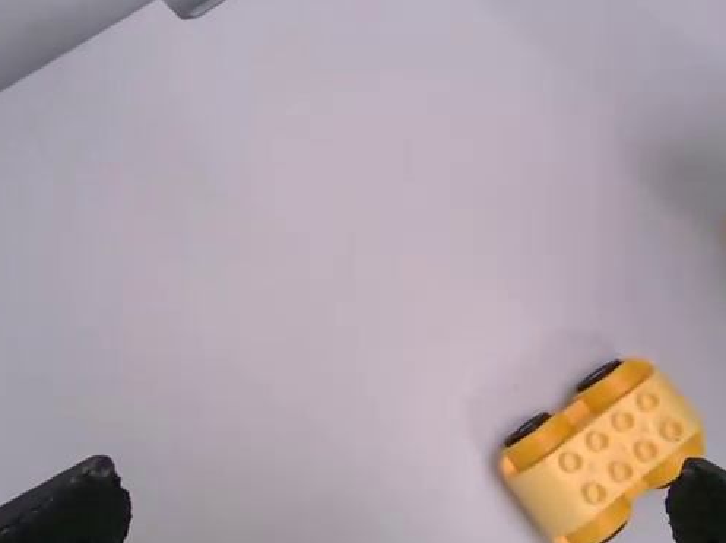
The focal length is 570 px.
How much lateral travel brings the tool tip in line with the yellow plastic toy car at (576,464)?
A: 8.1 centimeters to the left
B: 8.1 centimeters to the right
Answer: B
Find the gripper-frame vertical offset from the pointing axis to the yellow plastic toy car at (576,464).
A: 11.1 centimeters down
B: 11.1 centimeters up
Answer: A
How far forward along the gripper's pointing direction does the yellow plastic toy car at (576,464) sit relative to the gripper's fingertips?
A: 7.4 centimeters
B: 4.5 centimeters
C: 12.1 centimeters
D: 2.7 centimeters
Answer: C
